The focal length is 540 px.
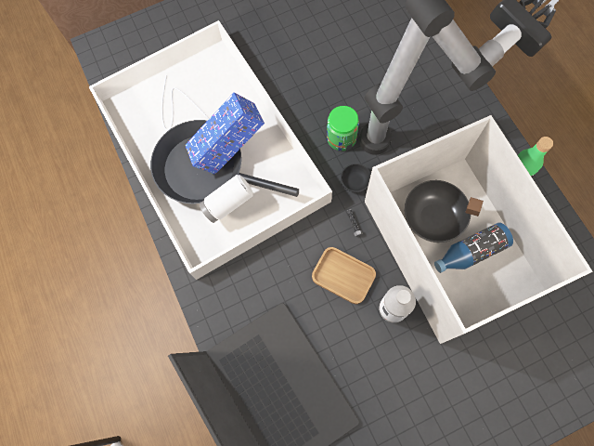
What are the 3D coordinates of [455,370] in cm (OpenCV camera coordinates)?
(37.2, 34.6, 126.0)

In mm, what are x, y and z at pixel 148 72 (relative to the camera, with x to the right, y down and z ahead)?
(-418, -426, 1514)

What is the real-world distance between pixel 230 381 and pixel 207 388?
0.399 feet

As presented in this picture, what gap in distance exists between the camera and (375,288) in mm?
1326

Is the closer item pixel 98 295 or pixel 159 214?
pixel 159 214

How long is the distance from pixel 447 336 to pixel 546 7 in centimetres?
75.8

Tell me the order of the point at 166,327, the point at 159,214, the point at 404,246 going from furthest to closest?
the point at 166,327, the point at 159,214, the point at 404,246

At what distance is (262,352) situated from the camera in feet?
4.186

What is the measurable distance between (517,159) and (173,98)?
0.922 m

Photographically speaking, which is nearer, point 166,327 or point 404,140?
point 404,140

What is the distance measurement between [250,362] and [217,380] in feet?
0.285

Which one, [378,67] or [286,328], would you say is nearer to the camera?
[286,328]

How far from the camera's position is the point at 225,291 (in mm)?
1338

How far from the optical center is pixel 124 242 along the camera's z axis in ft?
6.982

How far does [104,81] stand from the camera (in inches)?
57.11

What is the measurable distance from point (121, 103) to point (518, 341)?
1.218 m

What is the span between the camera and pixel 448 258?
1.275m

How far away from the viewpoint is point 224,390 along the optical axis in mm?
1226

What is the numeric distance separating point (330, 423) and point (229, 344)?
0.976ft

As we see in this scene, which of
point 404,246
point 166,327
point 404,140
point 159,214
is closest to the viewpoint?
point 404,246

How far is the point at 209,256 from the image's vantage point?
1.363 meters

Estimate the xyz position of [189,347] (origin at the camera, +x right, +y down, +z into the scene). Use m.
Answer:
(-0.399, 0.461, 1.994)

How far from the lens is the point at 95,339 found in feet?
6.611
